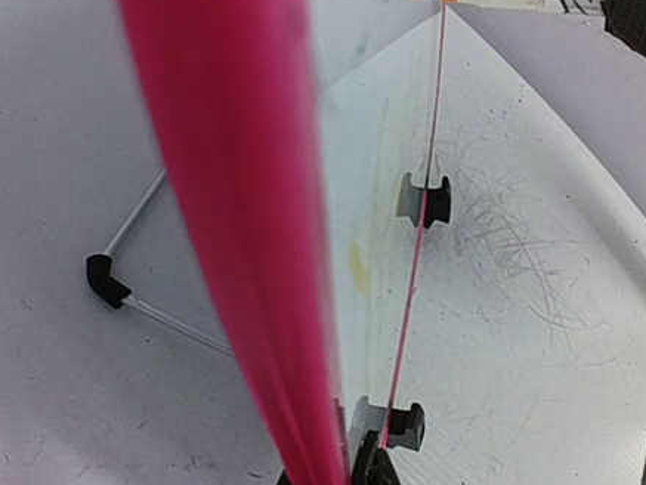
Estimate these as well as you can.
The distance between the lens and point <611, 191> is 55.9cm.
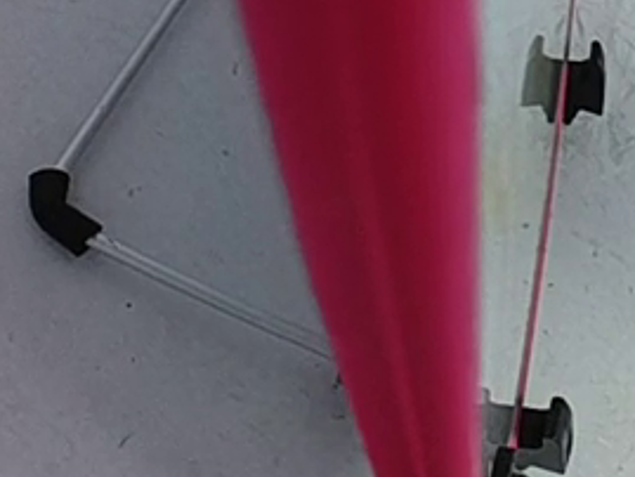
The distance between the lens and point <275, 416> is 22.4cm.
